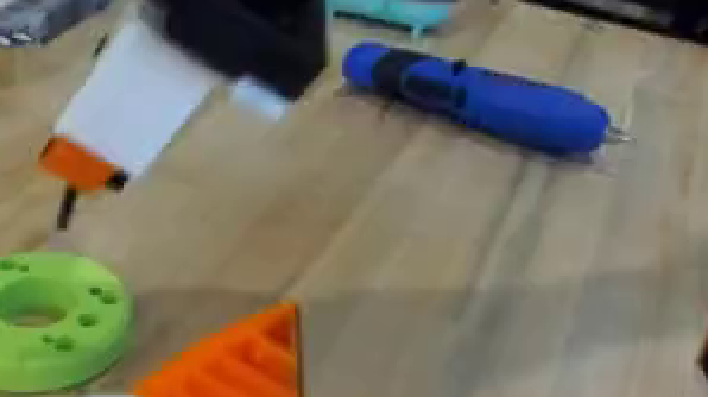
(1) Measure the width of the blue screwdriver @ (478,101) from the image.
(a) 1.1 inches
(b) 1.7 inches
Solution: b
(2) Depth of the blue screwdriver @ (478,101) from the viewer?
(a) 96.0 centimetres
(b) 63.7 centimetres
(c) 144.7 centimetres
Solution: b
